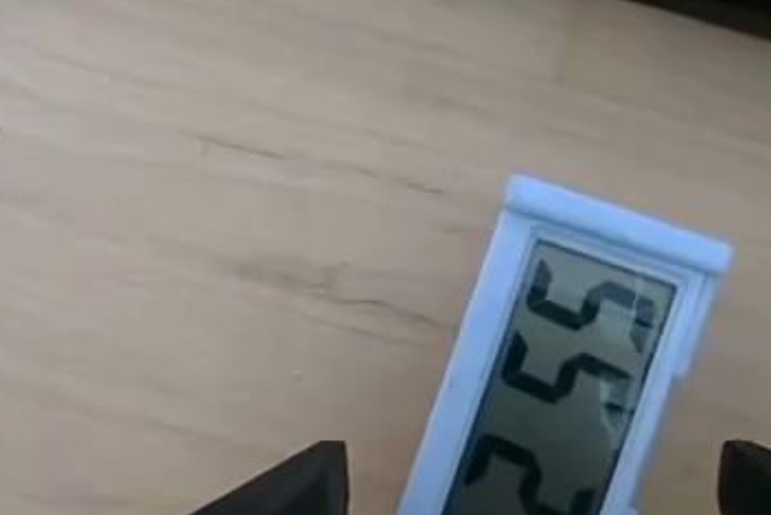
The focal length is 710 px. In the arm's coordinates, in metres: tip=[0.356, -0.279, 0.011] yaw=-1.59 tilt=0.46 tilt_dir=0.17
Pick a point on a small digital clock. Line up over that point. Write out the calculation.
Small digital clock: at (564, 406)
Where the gripper would land: (530, 465)
Gap right in the image ≈ 0.005 m
Gap up in the image ≈ 0.009 m
Image right, in the arm's axes = (cos(yaw), sin(yaw)) = (cos(-1.59), sin(-1.59)) = (-0.019, -1.000)
Image up, in the arm's axes = (-sin(yaw), cos(yaw)) = (1.000, -0.019)
Move = gap right × image right + gap up × image up = 0.005 × (-0.019, -1.000) + 0.009 × (1.000, -0.019) = (0.009, -0.005) m
New position = tip + move = (0.356, -0.279) + (0.009, -0.005) = (0.365, -0.284) m
Distance to move = √(0.009² + (-0.005)²) = 0.010 m
Already lined up (within 0.02 m)? 0.010 < 0.02, so yes
